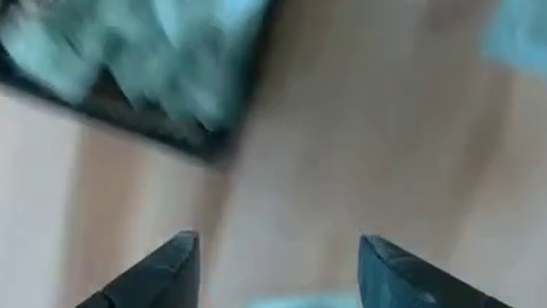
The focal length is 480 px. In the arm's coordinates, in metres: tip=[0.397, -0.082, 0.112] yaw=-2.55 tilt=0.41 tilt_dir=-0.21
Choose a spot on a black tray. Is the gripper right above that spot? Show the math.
Black tray: pixel (107, 107)
Where the gripper would land: (335, 206)
Error right in the picture ≈ -0.085 m
Error up in the picture ≈ 0.042 m
Picture right, in the arm's axes = (cos(yaw), sin(yaw)) = (cos(-2.55), sin(-2.55)) = (-0.830, -0.558)
Picture up, in the arm's axes = (-sin(yaw), cos(yaw)) = (0.558, -0.830)
Move = error right × picture right + error up × picture up = -0.085 × (-0.830, -0.558) + 0.042 × (0.558, -0.830) = (0.094, 0.013) m
Target = tip + move = (0.397, -0.082) + (0.094, 0.013) = (0.491, -0.069) m
Distance to move = √(0.094² + 0.013²) = 0.095 m
Lined up (within 0.02 m)? 0.095 ≥ 0.02, so no
